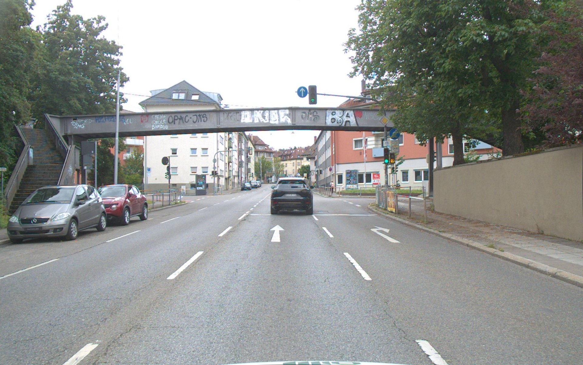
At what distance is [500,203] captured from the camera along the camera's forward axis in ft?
50.2

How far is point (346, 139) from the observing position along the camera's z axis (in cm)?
6389

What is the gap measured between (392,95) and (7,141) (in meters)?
19.2

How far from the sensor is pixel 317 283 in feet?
24.8

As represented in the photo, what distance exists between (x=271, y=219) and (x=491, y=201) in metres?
8.36

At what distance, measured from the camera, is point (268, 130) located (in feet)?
114

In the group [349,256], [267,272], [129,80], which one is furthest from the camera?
[129,80]

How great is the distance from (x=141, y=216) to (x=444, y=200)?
1306 cm

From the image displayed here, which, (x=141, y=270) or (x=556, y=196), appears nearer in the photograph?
(x=141, y=270)

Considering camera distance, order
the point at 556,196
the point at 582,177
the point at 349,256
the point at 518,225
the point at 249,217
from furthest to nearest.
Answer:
the point at 249,217, the point at 518,225, the point at 556,196, the point at 582,177, the point at 349,256

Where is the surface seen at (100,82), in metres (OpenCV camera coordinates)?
(-15.28, -7.19, 38.34)

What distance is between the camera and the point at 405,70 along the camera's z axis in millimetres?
17534

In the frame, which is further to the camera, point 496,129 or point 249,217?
point 496,129

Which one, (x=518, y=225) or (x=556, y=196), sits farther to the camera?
(x=518, y=225)

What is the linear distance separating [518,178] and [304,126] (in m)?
19.8

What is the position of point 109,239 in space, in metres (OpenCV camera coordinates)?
(-5.40, 1.65, 14.18)

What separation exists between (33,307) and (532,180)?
39.6 feet

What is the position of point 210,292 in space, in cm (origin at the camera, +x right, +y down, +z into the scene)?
(-120, 151, 687)

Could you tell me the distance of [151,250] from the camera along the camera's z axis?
11.3 meters

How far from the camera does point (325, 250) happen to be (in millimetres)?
11003

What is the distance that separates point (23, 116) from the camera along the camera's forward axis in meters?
22.4

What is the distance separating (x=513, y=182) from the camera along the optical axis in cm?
1433

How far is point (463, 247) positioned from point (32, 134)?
91.8 feet
